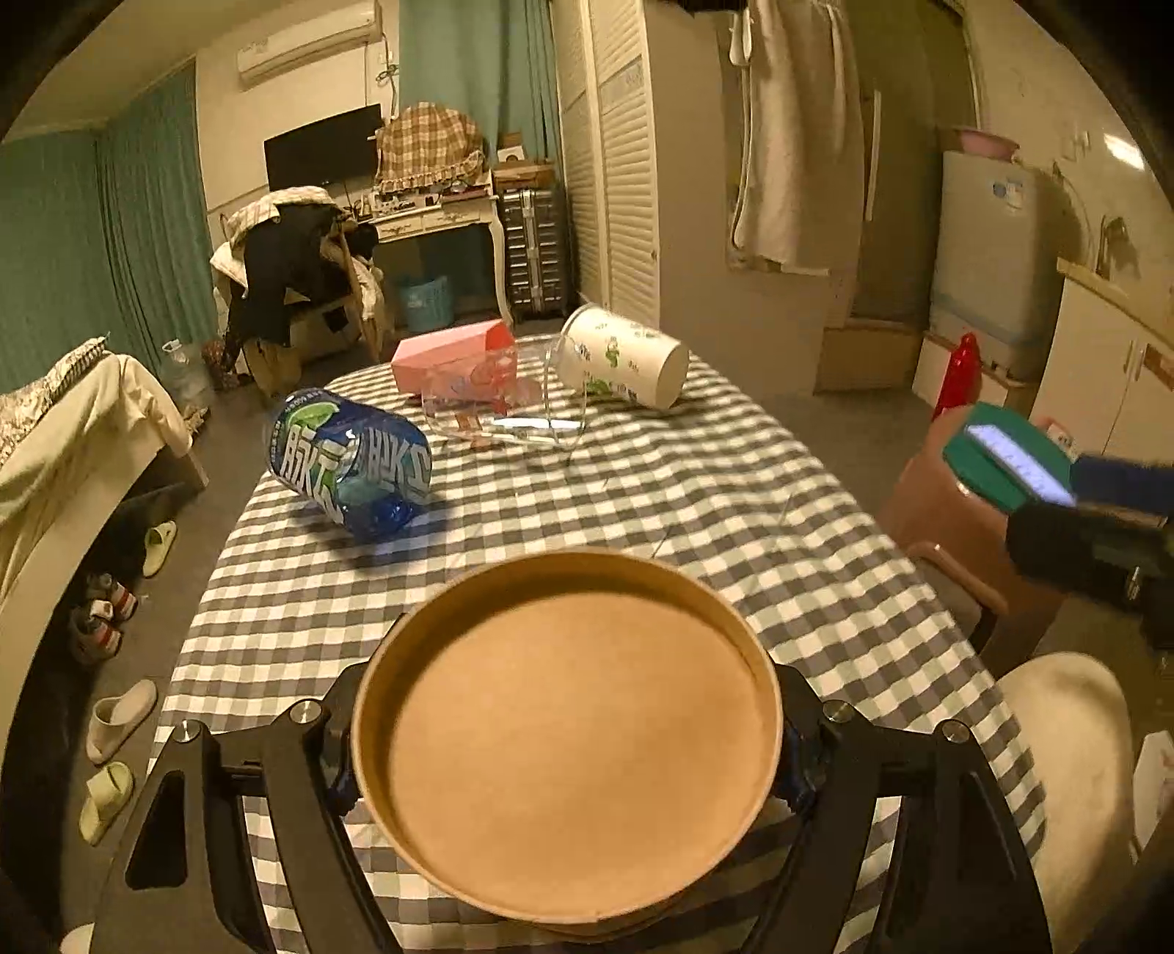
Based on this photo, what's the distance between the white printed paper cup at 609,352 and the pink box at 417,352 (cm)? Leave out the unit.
16.0
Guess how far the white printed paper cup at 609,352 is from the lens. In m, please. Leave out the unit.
0.306
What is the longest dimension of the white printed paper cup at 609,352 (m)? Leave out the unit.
0.093
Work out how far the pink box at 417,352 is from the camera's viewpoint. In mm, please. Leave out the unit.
346
